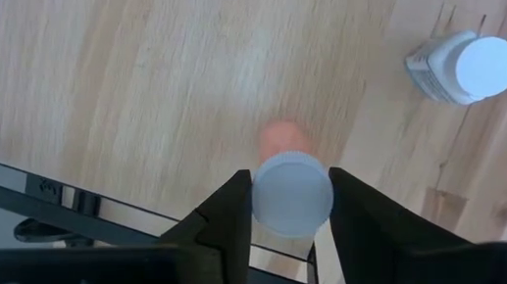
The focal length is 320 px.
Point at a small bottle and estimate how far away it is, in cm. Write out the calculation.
Pixel: (463, 67)
Edge pixels: (454, 34), (473, 102)
Apparent span = sqrt((473 - 454)^2 + (102 - 34)^2) = 71 px
Actual span ≈ 5.0 cm
Distance from the camera = focal length * actual span / apparent span = 320 * 5.0 / 71 = 22.5 cm
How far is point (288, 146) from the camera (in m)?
0.151
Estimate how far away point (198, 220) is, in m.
0.069
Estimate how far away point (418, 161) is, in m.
0.300
